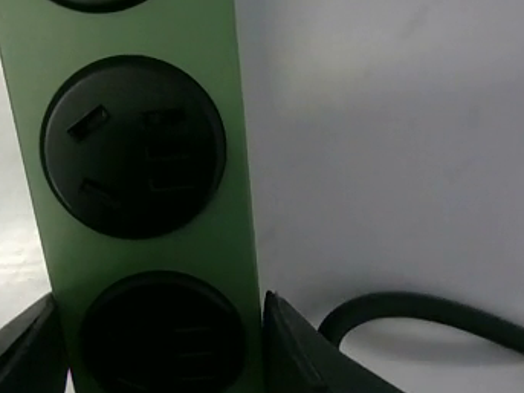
Operator: Moving sideways, through which edge could the green power strip leave the frame after the shorter trip: right or left? Format: JSON
Robot: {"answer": "left"}
Operator: Moving the green power strip away from the photo's centre by pulling: which side is the puller on, right or left? Format: JSON
Robot: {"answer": "left"}
